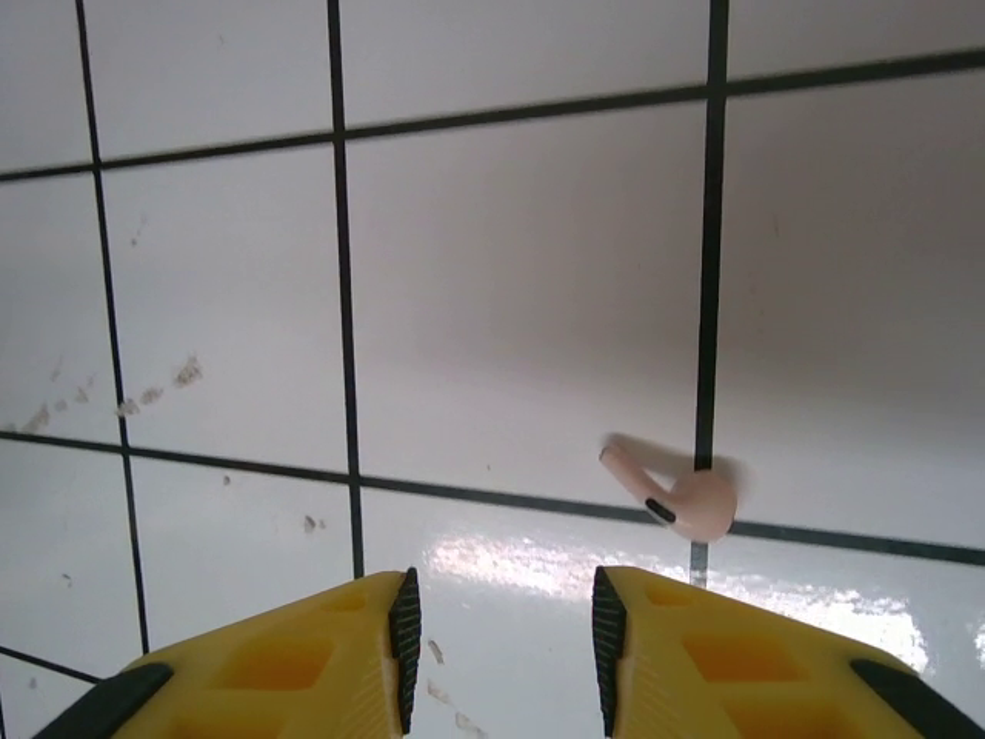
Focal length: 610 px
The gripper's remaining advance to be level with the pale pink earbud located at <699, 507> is 0.048 meters.
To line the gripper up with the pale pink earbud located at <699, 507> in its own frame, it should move 0.048 meters to the right and 0.021 meters down.
